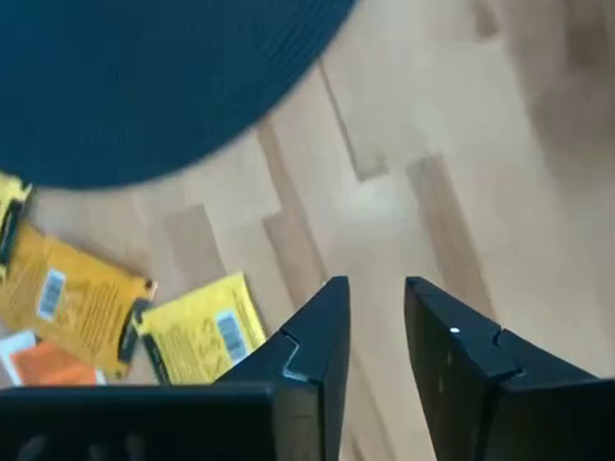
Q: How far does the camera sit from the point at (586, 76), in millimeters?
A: Approximately 178 mm.
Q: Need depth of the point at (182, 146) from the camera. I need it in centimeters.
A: Approximately 23.9 cm.
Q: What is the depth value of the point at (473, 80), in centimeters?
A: Approximately 19.2 cm.
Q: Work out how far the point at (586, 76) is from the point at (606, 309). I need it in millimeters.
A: Approximately 108 mm.
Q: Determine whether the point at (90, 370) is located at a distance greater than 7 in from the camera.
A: Yes.
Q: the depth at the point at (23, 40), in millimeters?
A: Approximately 267 mm.
